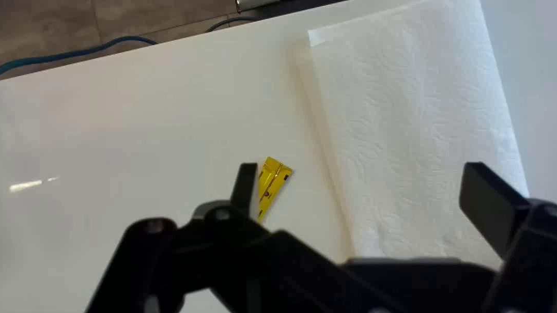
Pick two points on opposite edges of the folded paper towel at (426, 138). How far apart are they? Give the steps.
True size ≈ 17.6 cm
Edges: (328, 165), (511, 116)
Apparent size = sqrt((511 - 328)^2 + (165 - 116)^2) = 189 px
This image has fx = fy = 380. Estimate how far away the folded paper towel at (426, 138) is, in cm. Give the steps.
Depth = focal length * true size / apparent size = 380 * 17.6 / 189 = 35.4 cm
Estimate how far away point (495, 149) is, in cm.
35.3
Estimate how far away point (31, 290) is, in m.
0.462
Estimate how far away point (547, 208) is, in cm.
11.8
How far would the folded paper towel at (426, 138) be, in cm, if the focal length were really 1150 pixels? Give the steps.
Depth = focal length * true size / apparent size = 1150 * 17.6 / 189 = 107.1 cm
